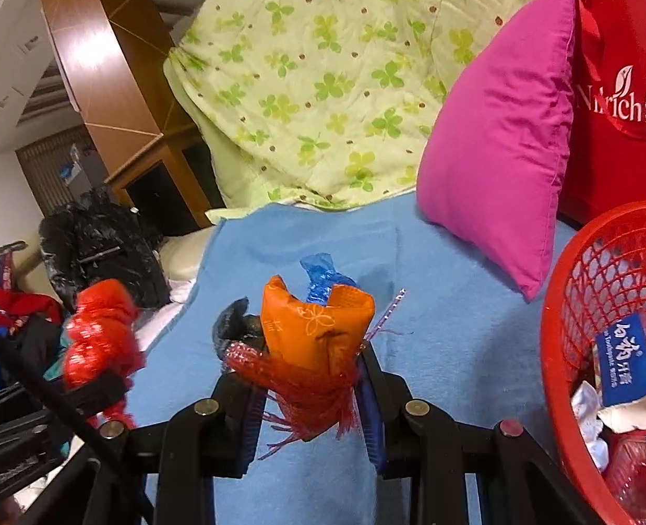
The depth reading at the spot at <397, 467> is 65 mm.
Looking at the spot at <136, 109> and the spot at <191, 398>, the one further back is the spot at <136, 109>.
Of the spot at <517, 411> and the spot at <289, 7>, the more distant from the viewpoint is the spot at <289, 7>.
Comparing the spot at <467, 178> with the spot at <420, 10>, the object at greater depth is the spot at <420, 10>.
